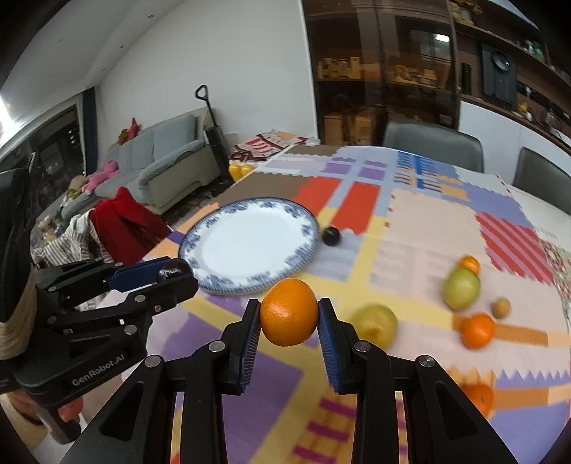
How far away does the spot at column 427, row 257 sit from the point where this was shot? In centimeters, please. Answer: ~26.4 cm
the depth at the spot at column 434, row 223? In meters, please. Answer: ~0.316 m
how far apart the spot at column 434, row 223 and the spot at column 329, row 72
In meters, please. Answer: ~1.249 m
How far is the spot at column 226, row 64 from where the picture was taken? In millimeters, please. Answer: ~1383 mm
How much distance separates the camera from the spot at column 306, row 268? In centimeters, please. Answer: ~28.1 cm
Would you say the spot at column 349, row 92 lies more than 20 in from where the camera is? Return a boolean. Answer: true
